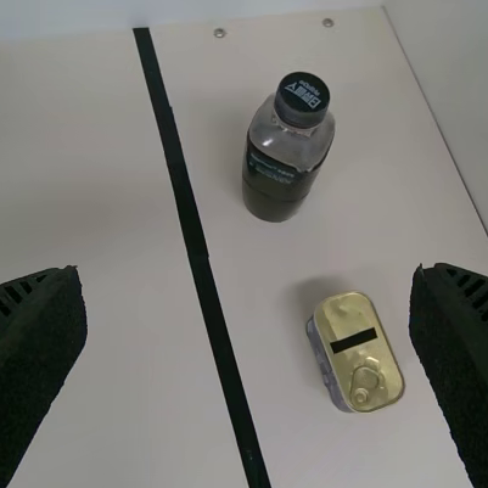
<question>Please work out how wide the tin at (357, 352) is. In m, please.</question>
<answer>0.06 m</answer>
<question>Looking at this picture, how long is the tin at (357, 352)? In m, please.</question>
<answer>0.10 m</answer>
